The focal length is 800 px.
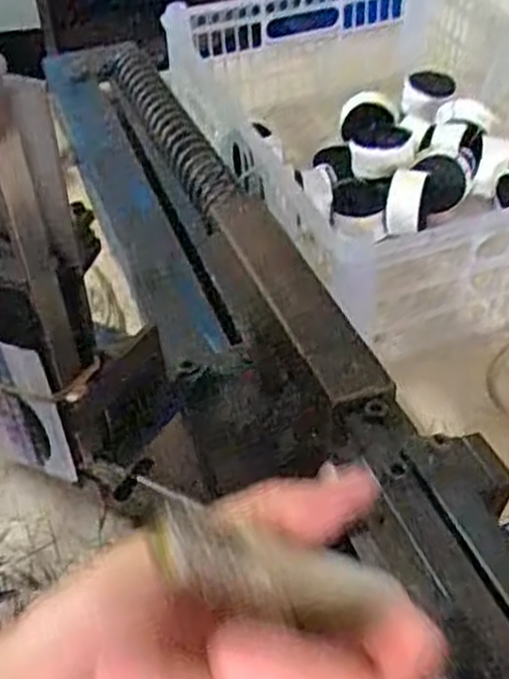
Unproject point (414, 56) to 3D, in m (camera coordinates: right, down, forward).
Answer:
(0.148, -0.257, 0.782)

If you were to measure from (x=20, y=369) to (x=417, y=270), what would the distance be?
10.43 inches

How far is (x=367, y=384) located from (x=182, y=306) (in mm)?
293

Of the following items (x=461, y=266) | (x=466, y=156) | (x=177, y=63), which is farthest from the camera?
(x=177, y=63)

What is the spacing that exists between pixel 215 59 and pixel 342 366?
0.509 m

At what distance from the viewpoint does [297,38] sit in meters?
0.783

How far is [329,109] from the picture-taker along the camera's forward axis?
2.596 ft

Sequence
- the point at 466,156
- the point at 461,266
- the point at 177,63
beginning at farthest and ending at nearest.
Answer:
1. the point at 177,63
2. the point at 466,156
3. the point at 461,266

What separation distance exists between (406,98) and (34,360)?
0.520m

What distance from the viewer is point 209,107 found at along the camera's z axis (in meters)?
0.788

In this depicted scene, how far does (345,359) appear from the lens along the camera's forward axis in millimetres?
344

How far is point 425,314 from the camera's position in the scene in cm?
55.6

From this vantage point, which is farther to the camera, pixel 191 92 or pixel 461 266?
pixel 191 92

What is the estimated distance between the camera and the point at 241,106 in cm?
78.9

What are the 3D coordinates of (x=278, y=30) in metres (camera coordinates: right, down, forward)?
(0.021, -0.278, 0.774)

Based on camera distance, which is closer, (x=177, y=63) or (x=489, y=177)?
(x=489, y=177)

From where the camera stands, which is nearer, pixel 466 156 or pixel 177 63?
pixel 466 156

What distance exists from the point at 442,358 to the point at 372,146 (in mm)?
201

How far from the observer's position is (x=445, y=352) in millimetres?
566

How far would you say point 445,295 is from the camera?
548mm

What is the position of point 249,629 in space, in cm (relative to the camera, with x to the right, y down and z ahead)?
(-0.1, 6.5, 17.4)

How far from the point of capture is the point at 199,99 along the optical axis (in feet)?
2.584

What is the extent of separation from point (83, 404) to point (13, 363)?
3.8cm
